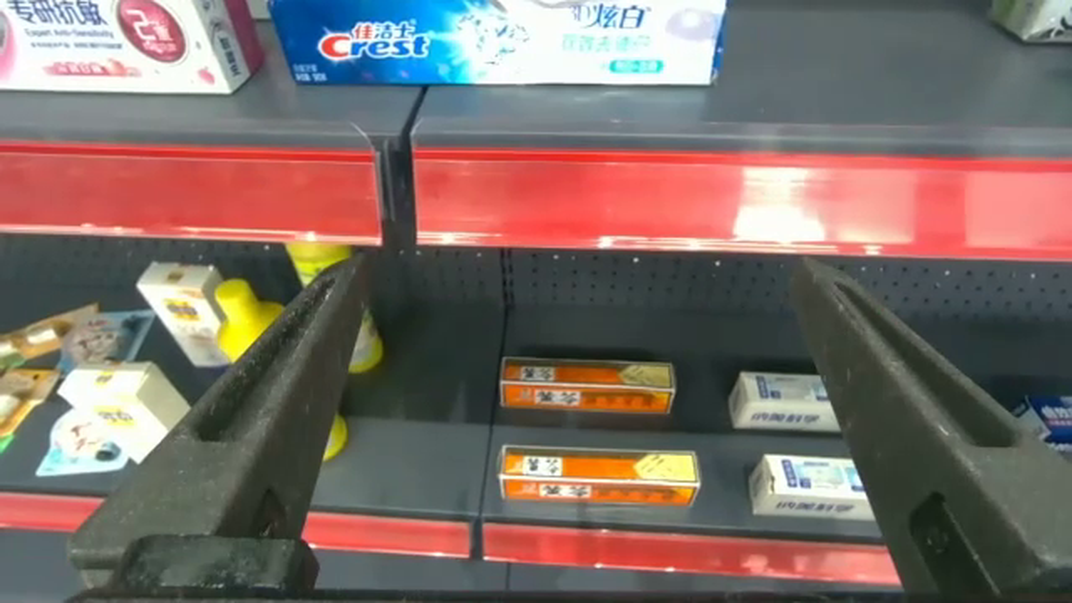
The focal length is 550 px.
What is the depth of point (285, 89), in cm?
26.0
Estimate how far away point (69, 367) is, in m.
0.652
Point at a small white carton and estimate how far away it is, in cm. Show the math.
Pixel: (806, 486)
Edges: (810, 515), (813, 457)
Size in the image = sqrt((813 - 810)^2 + (515 - 457)^2) = 58 px
Real size: about 5.7 cm
Depth = focal length * real size / size in the image = 550 * 5.7 / 58 = 54.1 cm
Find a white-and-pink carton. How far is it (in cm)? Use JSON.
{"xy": [164, 47], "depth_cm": 24.2}
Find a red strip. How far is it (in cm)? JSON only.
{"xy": [746, 558], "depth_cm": 53.3}
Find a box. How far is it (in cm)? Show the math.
Pixel: (630, 42)
Edges: (282, 42), (719, 42)
Size in the image = 719 - 282 = 437 px
Real size: about 19.9 cm
Depth = focal length * real size / size in the image = 550 * 19.9 / 437 = 25.0 cm
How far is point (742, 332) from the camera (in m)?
0.681
